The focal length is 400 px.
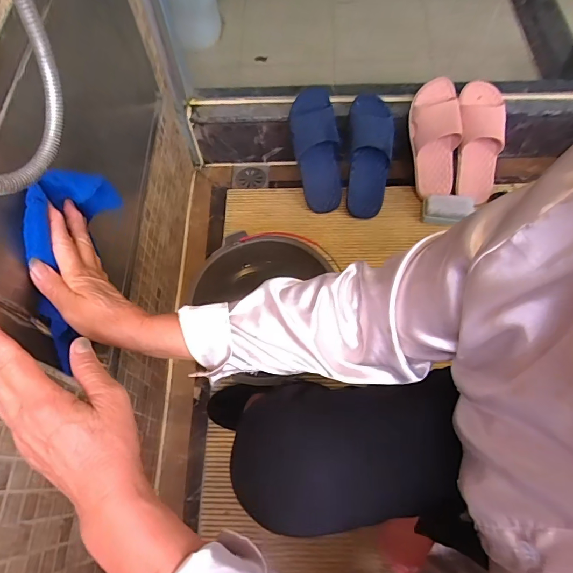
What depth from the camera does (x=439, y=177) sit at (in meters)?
1.041

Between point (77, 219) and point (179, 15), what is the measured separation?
1211 mm

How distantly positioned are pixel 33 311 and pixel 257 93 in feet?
2.842

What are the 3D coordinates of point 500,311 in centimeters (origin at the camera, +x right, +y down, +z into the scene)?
(13.1, 1.5, 25.2)

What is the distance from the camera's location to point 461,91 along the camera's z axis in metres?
0.968

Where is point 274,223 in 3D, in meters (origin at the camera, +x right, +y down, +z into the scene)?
(-0.032, -0.166, 1.051)

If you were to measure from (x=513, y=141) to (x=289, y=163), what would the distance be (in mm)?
603

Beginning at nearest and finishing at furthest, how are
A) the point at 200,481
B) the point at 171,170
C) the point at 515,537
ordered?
the point at 515,537 → the point at 200,481 → the point at 171,170

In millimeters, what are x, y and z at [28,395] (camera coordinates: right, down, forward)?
(-181, 76, 275)

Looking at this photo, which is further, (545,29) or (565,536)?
(545,29)

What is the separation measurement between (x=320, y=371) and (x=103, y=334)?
0.214 meters

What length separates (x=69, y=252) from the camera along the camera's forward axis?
39.9 centimetres

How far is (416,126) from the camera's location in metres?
0.972

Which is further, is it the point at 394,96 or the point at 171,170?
the point at 394,96

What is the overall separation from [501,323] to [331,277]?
0.549 ft

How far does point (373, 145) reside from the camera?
3.139 ft

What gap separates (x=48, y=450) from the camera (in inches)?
10.69

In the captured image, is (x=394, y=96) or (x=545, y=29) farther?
(x=545, y=29)

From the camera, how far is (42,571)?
1.344 ft

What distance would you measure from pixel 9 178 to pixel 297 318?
0.259 m

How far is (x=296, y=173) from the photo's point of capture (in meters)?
1.172

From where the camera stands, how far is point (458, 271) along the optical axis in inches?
11.26

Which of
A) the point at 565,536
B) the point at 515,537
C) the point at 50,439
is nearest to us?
the point at 565,536
